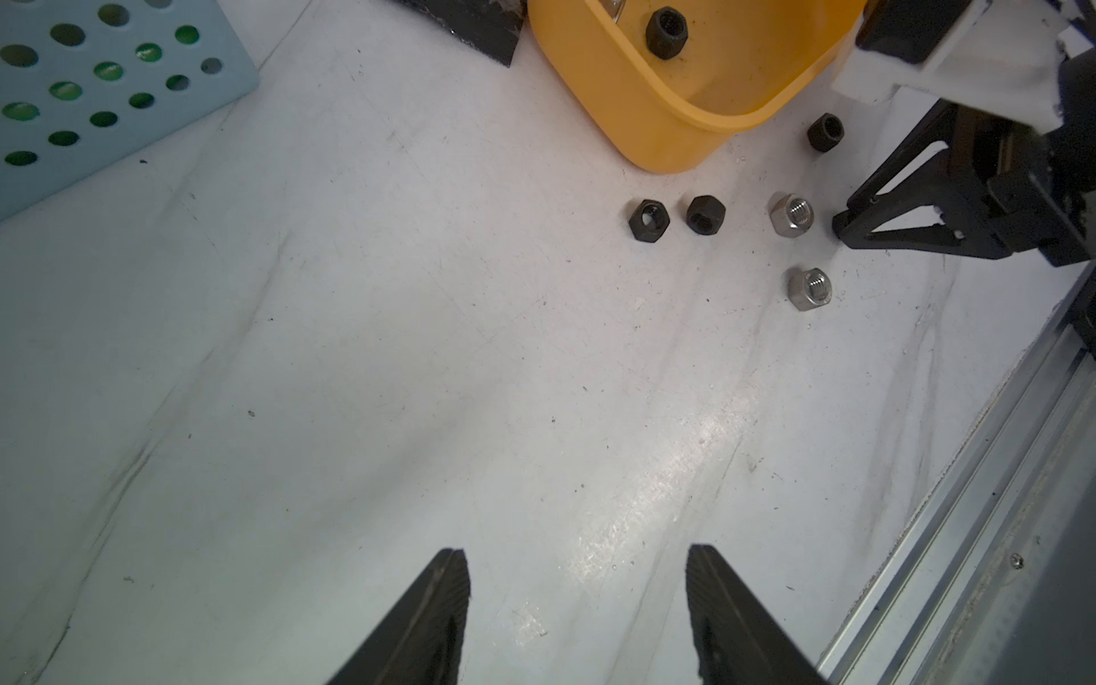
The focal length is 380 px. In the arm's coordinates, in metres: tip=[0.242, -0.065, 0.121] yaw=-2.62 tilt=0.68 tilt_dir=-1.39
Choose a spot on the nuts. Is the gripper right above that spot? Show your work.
Nuts: at (705, 214)
Spot straight below the gripper: (508, 483)
Gap right in the picture ≈ 0.113 m
Gap up in the picture ≈ 0.142 m
Picture right, in the arm's axes = (cos(yaw), sin(yaw)) = (cos(-2.62), sin(-2.62)) = (-0.867, -0.498)
Picture up, in the arm's axes = (-sin(yaw), cos(yaw)) = (0.498, -0.867)
Move = gap right × picture right + gap up × picture up = 0.113 × (-0.867, -0.498) + 0.142 × (0.498, -0.867) = (-0.027, -0.179) m
Target = tip + move = (0.242, -0.065) + (-0.027, -0.179) = (0.215, -0.244) m
Distance to move = √((-0.027)² + (-0.179)²) = 0.181 m
Lined up (within 0.02 m)? 0.181 ≥ 0.02, so no
